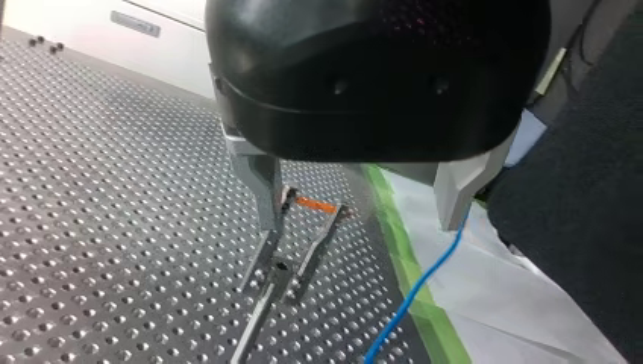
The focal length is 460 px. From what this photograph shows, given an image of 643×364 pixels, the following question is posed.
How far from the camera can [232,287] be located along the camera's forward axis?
1.299 feet

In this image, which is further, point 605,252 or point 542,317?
point 605,252

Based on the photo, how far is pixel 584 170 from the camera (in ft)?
2.57

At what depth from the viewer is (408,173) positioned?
924 mm

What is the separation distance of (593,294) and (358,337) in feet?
1.62

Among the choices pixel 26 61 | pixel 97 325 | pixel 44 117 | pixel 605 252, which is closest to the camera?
pixel 97 325

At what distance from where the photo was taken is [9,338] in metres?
0.27

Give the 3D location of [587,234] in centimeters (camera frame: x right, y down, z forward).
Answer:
(42.3, 6.1, 75.0)

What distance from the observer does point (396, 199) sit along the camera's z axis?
761mm

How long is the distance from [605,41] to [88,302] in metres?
1.24

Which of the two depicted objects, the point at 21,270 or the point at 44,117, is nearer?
the point at 21,270

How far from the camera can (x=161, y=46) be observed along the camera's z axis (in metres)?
1.14

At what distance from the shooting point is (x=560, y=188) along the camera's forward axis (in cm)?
81.4

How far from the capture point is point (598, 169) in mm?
762

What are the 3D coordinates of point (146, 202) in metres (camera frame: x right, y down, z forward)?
(-0.178, 0.006, 0.456)

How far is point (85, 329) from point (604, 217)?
0.74m

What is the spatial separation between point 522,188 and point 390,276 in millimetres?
473
